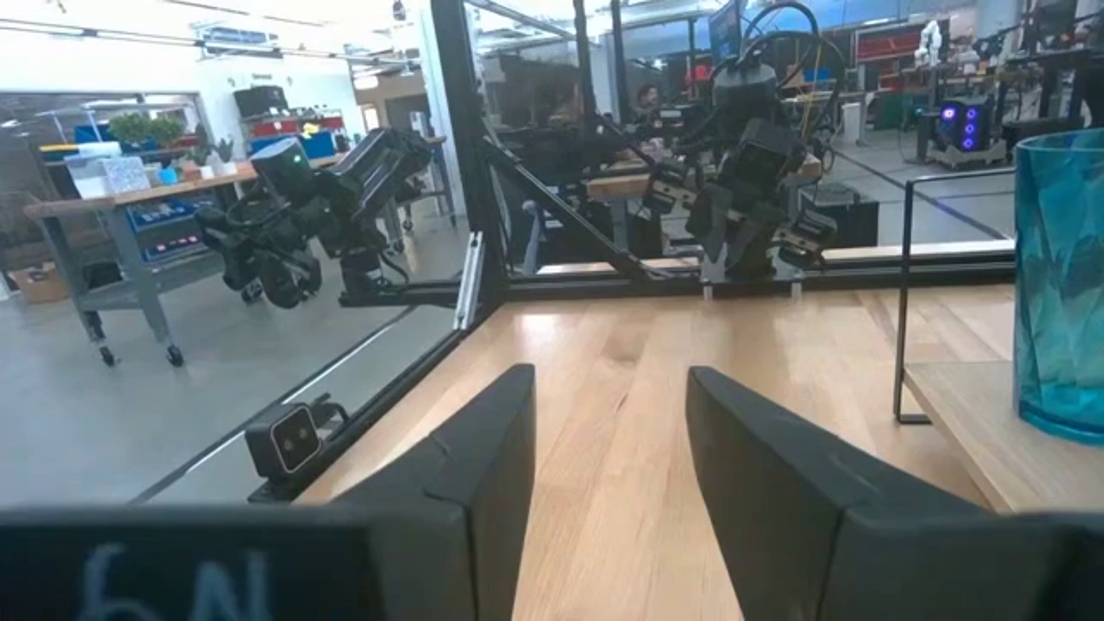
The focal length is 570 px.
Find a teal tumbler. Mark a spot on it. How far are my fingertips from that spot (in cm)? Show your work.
Where the fingertips would meet: pixel (606, 408), depth ≈ 10.9 cm
Teal tumbler: pixel (1060, 161), depth ≈ 27.6 cm
Forward = object depth - fingertip depth = 27.6 - 10.9 = 16.7 cm
Right of the fingertips ≈ 24.0 cm
Down from the fingertips ≈ -9.3 cm
Total distance = sqrt(forward^2 + right^2 + down^2) = sqrt(16.7^2 + 24.0^2 + (-9.3)^2) = 30.7 cm
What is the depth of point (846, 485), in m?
0.066
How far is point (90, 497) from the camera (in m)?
2.134
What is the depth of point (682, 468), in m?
0.402
